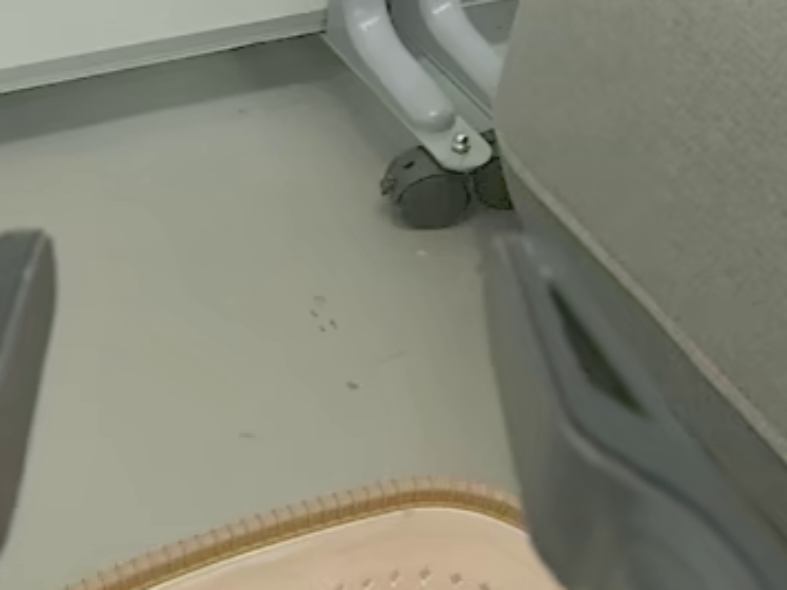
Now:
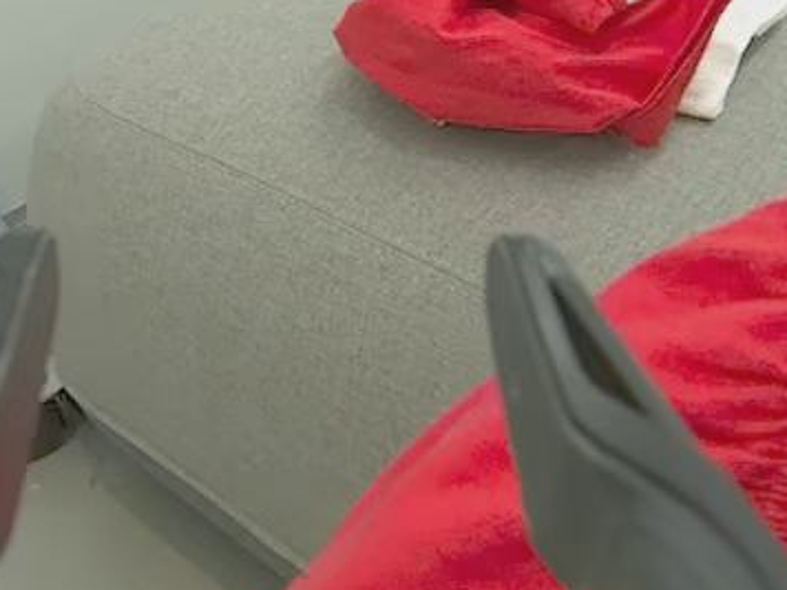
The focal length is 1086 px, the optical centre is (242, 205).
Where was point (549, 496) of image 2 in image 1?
on the gripper
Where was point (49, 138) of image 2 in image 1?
out of view
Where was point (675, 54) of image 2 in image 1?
out of view
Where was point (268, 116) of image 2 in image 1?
out of view
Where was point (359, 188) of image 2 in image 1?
out of view
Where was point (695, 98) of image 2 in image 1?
out of view
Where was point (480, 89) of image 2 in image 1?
out of view
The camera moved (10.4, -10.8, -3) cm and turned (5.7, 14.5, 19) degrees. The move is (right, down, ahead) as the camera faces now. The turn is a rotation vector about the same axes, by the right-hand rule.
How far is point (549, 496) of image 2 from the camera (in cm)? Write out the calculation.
Match in image 1: it moves with the camera, so can't triangulate
Depth by eye ~ 8.5 cm
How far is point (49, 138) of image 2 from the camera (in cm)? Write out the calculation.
Match in image 1: out of view, so can't triangulate
Depth by eye ~ 65.0 cm
